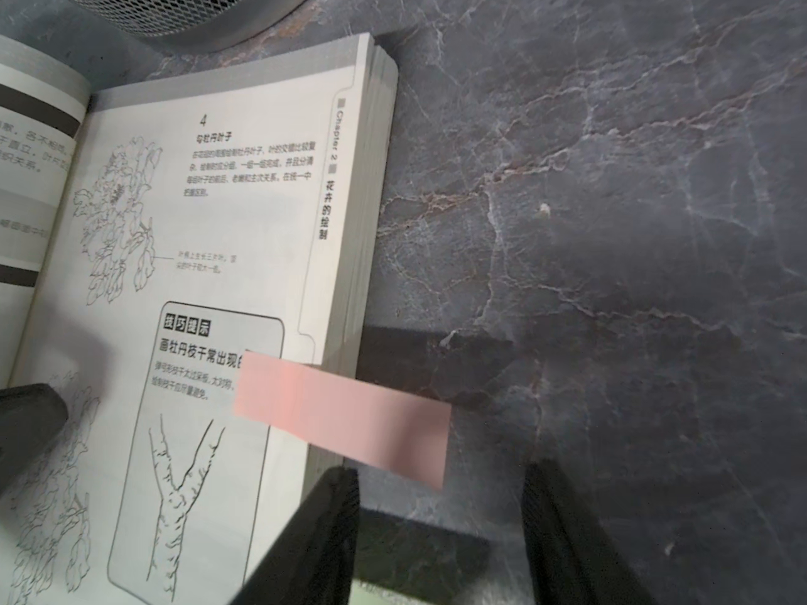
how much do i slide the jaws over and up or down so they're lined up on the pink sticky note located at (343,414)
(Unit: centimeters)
left: 2.7 cm / up: 0.2 cm

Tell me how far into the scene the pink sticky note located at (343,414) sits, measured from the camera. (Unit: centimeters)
11.4 cm

